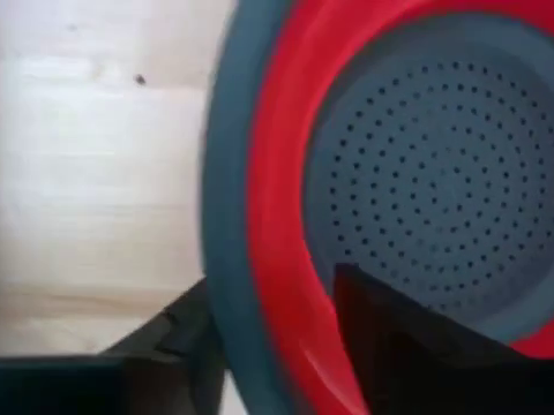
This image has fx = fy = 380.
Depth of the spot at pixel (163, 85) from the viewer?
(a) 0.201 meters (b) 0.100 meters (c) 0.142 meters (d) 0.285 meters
c
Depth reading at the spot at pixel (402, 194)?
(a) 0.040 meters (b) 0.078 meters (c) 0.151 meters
c
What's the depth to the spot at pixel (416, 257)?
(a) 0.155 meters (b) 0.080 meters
a
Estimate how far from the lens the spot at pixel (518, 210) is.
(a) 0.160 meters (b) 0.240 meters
a
